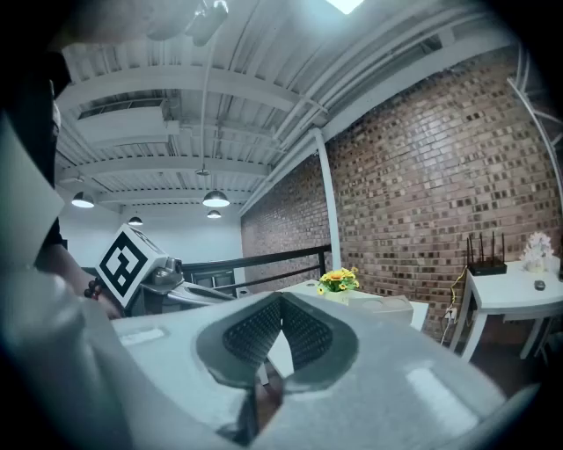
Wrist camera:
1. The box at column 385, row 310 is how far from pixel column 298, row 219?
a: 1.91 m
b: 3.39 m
a: 1.91 m
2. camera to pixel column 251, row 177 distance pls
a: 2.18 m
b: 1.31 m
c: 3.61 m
c: 3.61 m
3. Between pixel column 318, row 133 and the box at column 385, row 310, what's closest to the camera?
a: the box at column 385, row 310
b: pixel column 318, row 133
a: the box at column 385, row 310
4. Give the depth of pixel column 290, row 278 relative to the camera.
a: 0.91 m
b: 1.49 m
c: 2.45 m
c: 2.45 m
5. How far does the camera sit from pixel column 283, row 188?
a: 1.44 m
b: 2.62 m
b: 2.62 m
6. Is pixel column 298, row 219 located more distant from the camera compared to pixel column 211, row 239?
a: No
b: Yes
a: No
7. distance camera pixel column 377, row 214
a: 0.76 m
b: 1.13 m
b: 1.13 m
